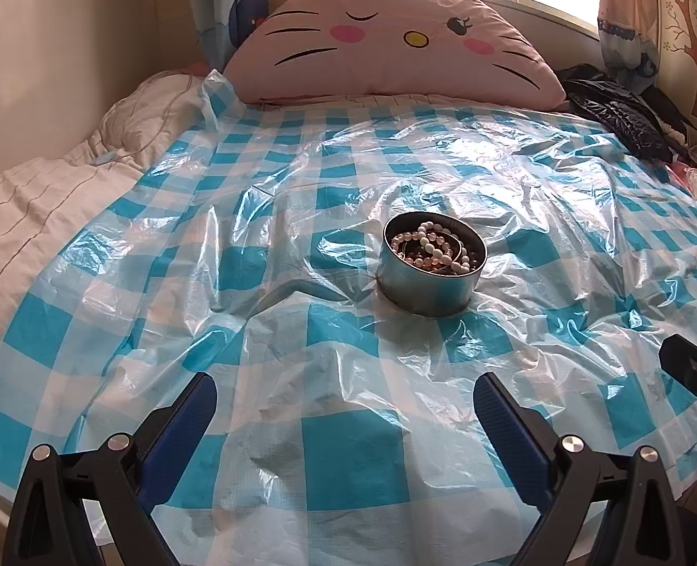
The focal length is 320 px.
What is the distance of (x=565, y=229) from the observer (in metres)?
0.33

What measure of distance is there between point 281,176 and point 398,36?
25.15 inches

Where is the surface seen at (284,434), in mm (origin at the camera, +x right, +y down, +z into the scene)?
(-37, 88, 169)

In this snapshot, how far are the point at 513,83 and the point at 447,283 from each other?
0.88 metres

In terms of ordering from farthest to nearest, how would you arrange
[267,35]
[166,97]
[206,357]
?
[267,35]
[166,97]
[206,357]

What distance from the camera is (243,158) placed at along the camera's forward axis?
55.5cm

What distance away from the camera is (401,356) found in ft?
0.77

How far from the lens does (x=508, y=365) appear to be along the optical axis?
0.720 feet

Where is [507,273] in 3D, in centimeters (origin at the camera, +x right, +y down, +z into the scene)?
(16.7, -1.0, 30.6)

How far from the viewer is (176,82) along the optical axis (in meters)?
0.65

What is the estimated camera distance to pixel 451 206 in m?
0.39

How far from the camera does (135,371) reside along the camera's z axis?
0.19 m

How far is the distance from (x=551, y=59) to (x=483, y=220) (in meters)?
1.13

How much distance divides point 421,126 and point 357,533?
74.8cm

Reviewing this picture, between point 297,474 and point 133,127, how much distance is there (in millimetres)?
768

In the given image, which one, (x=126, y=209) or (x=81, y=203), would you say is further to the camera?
(x=126, y=209)

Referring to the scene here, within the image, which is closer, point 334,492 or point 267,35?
point 334,492

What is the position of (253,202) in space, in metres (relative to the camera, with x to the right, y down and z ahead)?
(-0.125, -0.107, 0.398)

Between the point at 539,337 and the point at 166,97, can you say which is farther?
the point at 166,97

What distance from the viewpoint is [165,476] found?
0.207 ft

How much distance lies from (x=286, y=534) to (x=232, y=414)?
91 mm

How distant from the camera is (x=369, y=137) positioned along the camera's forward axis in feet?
2.07

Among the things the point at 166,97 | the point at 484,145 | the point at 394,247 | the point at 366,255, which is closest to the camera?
the point at 394,247
